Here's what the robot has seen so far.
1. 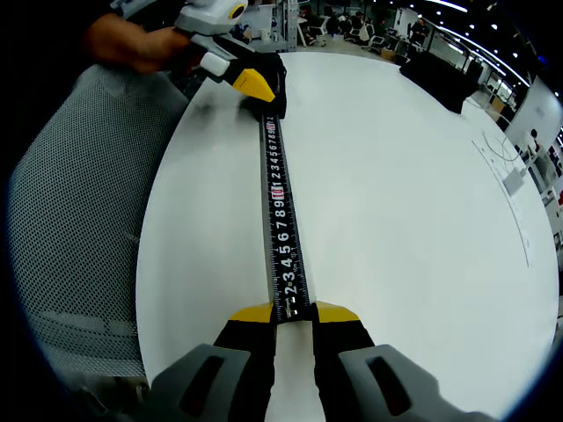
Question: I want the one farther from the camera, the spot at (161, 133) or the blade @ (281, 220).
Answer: the spot at (161, 133)

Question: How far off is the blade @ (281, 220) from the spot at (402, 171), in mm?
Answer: approx. 151 millimetres

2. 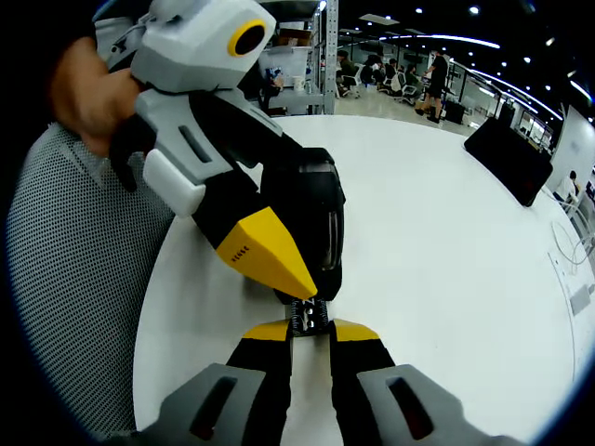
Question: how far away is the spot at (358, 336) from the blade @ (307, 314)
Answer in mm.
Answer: approx. 44 millimetres

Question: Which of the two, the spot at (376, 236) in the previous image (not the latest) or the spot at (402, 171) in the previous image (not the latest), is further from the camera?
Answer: the spot at (402, 171) in the previous image (not the latest)

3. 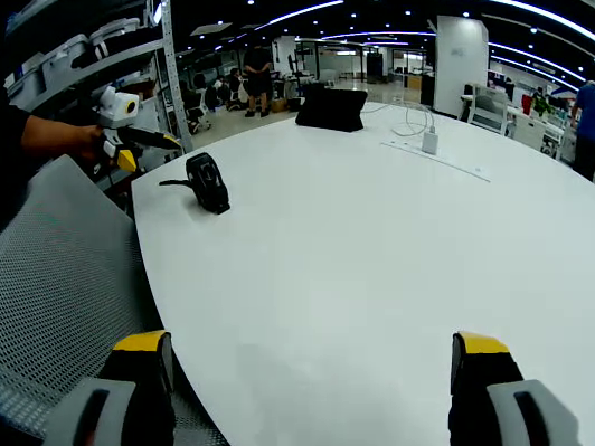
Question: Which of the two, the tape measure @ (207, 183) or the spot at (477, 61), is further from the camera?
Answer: the spot at (477, 61)

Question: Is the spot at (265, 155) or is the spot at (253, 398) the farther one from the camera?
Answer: the spot at (265, 155)

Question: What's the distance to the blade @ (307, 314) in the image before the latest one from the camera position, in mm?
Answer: approx. 119 millimetres

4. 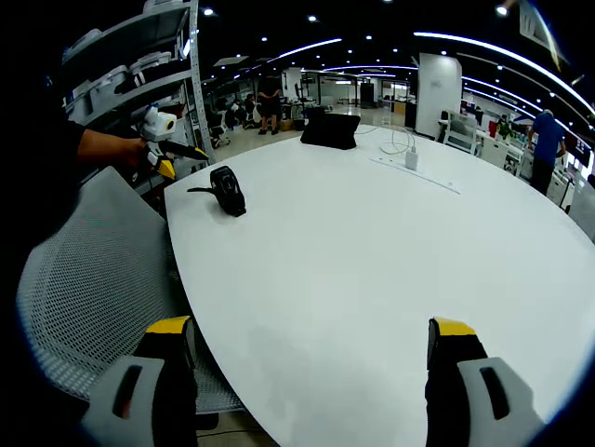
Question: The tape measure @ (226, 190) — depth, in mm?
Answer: approx. 354 millimetres

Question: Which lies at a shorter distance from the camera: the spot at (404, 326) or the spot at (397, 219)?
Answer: the spot at (404, 326)

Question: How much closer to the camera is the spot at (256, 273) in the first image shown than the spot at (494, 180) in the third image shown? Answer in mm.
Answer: 245 millimetres

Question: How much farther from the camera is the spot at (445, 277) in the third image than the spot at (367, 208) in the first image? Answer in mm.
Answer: 62 millimetres

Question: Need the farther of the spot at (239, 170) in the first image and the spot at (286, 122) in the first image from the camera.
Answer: the spot at (286, 122) in the first image

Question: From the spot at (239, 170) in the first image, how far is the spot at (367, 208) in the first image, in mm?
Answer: approx. 131 millimetres

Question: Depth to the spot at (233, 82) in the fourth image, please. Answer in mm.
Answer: approx. 4761 millimetres

